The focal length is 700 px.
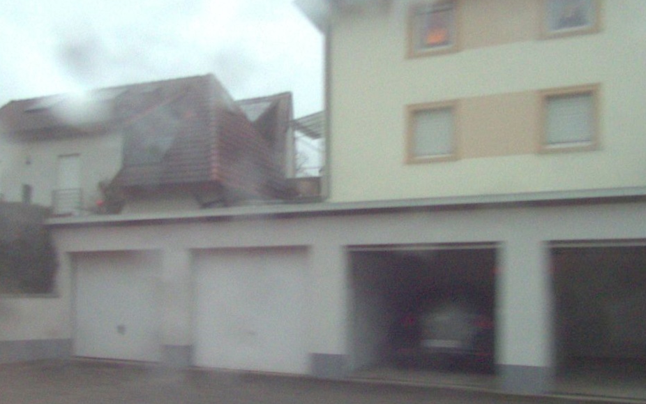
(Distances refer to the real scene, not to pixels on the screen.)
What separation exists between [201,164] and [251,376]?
1070 cm

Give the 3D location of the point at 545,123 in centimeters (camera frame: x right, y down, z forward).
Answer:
(551, -188, 1913)

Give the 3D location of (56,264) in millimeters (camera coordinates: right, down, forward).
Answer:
(-5316, 1162, 13237)

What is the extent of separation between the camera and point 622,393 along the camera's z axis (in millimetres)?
10394

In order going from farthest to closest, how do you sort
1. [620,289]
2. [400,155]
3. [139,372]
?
1. [400,155]
2. [620,289]
3. [139,372]

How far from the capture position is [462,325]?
11.7 metres

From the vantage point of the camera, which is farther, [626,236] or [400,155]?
[400,155]

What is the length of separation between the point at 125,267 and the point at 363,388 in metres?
5.23

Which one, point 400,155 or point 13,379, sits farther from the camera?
point 400,155

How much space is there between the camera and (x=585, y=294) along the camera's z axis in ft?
50.3

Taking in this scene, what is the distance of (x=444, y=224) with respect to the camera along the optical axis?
35.0ft

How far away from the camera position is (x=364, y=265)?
1249cm

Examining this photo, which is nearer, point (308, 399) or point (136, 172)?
point (308, 399)

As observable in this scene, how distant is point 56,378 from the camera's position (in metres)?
11.0

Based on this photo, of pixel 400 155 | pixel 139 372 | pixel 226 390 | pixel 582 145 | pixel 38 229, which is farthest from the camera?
pixel 400 155

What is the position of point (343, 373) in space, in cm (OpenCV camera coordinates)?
(31, 262, 1093)

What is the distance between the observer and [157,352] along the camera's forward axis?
41.1 ft

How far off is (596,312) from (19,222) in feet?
38.6

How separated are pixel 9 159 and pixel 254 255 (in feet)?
49.8

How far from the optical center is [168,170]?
21314 millimetres

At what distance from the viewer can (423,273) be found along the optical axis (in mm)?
15966

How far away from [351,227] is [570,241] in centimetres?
306

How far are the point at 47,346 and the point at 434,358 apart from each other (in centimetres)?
725
